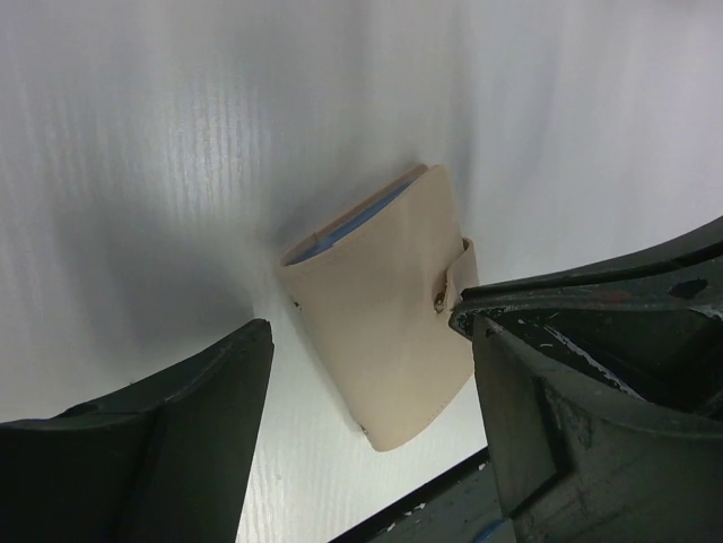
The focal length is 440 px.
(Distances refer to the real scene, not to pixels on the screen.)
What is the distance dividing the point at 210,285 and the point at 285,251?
27 millimetres

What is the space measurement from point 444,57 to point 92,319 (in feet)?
0.507

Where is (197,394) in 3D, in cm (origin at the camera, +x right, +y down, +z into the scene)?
(-3.4, 2.4, 8.7)

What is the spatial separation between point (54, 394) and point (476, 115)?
0.604ft

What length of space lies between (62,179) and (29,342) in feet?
0.139

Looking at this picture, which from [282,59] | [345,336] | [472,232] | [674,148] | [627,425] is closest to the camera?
[627,425]

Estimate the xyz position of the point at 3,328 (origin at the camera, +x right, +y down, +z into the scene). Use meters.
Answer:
(-0.089, 0.014, 0.107)

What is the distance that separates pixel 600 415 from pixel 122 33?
0.433 ft

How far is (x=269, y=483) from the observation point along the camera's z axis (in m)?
0.175

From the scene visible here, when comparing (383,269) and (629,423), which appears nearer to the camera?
(629,423)

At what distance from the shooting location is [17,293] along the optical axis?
4.22 inches

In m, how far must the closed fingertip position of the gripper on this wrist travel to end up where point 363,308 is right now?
0.013

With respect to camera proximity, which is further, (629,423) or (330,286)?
(330,286)

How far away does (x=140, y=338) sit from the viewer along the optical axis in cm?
12.9

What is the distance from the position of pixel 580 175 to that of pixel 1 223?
0.901ft

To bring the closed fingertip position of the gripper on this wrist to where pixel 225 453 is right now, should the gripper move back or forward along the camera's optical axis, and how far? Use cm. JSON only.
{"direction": "back", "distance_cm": 4.6}

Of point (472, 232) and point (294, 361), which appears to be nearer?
point (294, 361)

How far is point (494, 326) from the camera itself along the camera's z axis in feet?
0.435

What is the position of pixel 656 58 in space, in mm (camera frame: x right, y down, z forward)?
(195, -144, 294)

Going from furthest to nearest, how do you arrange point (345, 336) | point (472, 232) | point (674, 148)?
point (674, 148), point (472, 232), point (345, 336)

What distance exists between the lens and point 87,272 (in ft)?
0.379

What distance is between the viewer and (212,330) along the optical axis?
0.468 ft

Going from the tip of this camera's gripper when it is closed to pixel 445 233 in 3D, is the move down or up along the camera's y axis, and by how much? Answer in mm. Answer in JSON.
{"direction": "up", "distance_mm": 35}

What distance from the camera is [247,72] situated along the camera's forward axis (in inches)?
5.06

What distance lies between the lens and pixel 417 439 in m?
0.230

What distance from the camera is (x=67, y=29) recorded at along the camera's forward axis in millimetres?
101

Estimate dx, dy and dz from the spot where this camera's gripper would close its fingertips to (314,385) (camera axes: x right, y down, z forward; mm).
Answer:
(-22, 26, 27)
